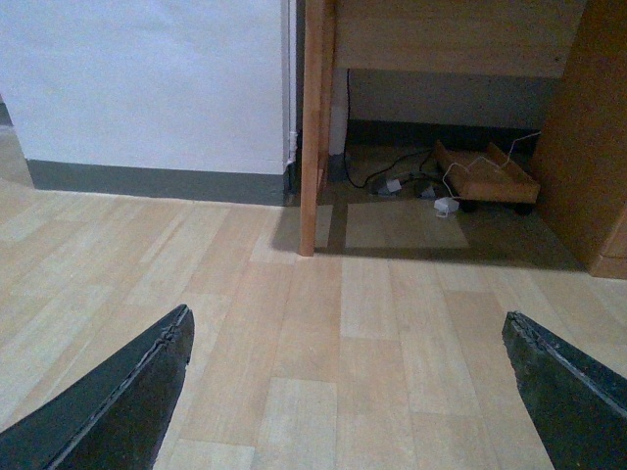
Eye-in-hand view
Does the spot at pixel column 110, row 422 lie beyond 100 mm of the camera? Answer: nope
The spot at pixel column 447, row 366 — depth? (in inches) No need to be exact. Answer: Close to 29 in.
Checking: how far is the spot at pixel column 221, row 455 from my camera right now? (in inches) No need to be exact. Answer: About 23 in from the camera.
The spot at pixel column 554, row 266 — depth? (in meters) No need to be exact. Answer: It's about 1.05 m away.
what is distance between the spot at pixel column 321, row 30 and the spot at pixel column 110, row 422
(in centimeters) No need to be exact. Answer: Somewhere around 84 cm.
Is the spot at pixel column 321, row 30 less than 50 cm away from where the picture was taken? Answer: nope
